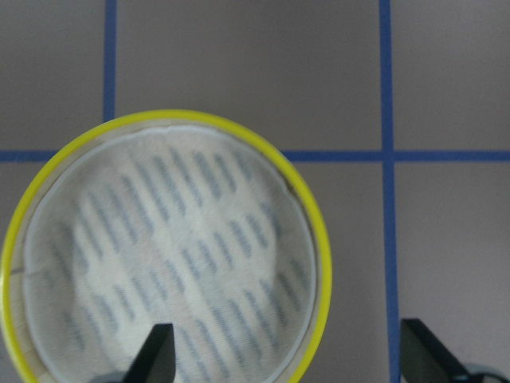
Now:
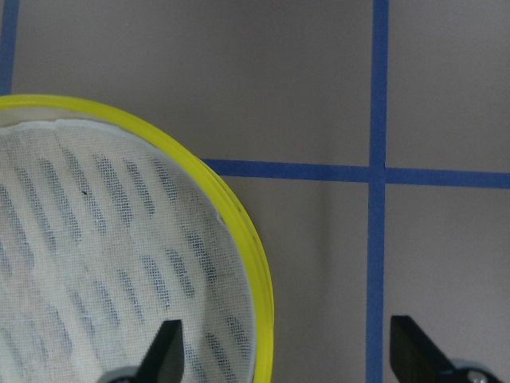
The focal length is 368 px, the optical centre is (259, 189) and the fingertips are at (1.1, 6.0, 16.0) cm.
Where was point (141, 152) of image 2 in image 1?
[226, 146]
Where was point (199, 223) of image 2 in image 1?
[269, 195]
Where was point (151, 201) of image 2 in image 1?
[234, 181]
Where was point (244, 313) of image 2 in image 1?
[303, 257]
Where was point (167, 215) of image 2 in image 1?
[246, 190]
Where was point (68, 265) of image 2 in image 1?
[178, 230]
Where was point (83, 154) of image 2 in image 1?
[184, 150]
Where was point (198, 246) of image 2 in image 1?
[269, 212]
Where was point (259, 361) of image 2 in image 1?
[321, 287]
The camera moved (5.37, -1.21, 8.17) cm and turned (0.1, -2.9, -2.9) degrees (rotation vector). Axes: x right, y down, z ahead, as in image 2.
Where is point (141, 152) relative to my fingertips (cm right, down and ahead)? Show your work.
In image 1: (226, 146)
Lens distortion: small
Corrected for the turn = (226, 146) rotated by (-0.1, 2.9, 2.9) degrees = (247, 146)
Parallax in x = 247 - 141 = 106 px
Pixels from centre = 247 - 259 = -12 px
Depth = (focal length * move right - pixels from centre * move ahead) / parallax = (368 * 5.37 - (-12) * 8.17) / 106 = (1976.16 - (-98.04)) / 106 = 2074.2 / 106 = 19.6 cm
Right of the camera = (x - centre x) * depth / focal length = (141 - 259) * 19.6 / 368 = -6.3 cm
Down from the camera = (y - centre y) * depth / focal length = (152 - 189) * 19.6 / 368 = -2.0 cm
Offset = (right, down, depth) - fingertips = (-6.3, -2.0, 19.6) - (1.1, 6.0, 16.0) = (-7.4, -8.0, 3.6) cm
Is that point where the fingertips would close? no
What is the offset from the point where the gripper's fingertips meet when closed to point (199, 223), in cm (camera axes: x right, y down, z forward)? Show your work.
In image 1: (269, 195)
Lens distortion: small
Corrected for the turn = (269, 195) rotated by (-0.1, 2.9, 2.9) degrees = (287, 197)
Parallax in x = 287 - 199 = 88 px
Pixels from centre = 287 - 259 = 28 px
Depth = (focal length * move right - pixels from centre * move ahead) / parallax = (368 * 5.37 - 28 * 8.17) / 88 = (1976.16 - 228.76) / 88 = 1747.4 / 88 = 19.9 cm
Right of the camera = (x - centre x) * depth / focal length = (199 - 259) * 19.9 / 368 = -3.2 cm
Down from the camera = (y - centre y) * depth / focal length = (223 - 189) * 19.9 / 368 = 1.8 cm
Offset = (right, down, depth) - fingertips = (-3.2, 1.8, 19.9) - (1.1, 6.0, 16.0) = (-4.3, -4.2, 3.9) cm
Is that point where the fingertips would close? no
